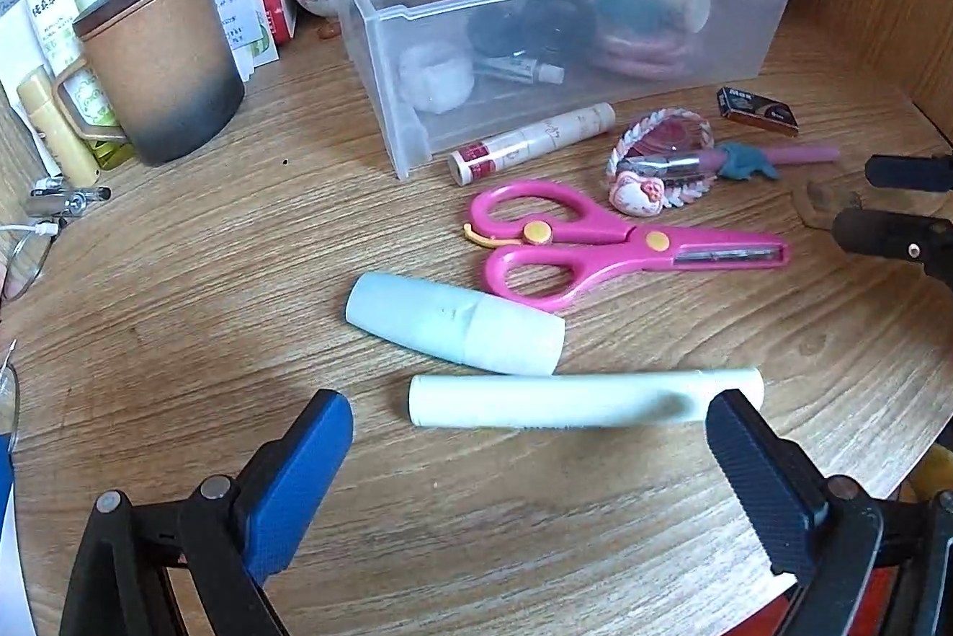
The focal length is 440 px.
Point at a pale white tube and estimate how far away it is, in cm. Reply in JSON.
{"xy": [596, 401], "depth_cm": 12.0}
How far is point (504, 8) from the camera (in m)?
0.148
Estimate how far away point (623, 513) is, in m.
0.113
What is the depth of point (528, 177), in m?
0.191
